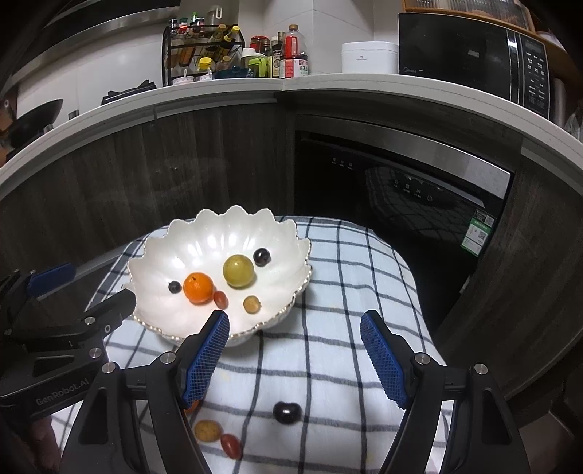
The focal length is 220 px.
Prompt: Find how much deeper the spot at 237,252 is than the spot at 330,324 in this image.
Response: approximately 0.114 meters

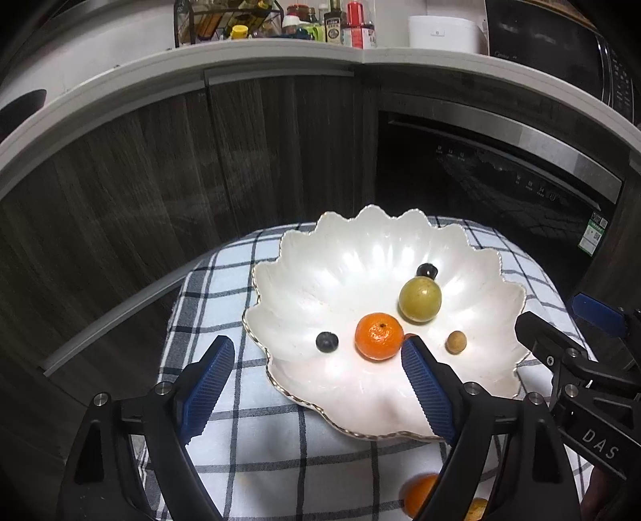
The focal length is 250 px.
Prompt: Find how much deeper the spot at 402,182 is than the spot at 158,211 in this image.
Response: approximately 0.233 meters

